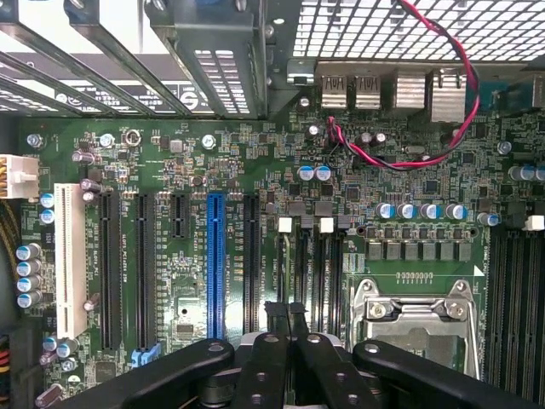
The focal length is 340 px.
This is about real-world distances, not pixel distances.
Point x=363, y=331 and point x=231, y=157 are 12.7 cm apart.
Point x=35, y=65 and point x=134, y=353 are 15.0 cm apart.
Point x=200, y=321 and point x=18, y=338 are 9.7 cm apart.
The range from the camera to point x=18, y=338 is 18.0 cm.
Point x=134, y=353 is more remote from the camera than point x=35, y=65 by 7.2 cm.
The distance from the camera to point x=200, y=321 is 19.8 cm.
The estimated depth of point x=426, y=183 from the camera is 19.4 cm.
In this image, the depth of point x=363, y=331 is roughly 19.6 cm.
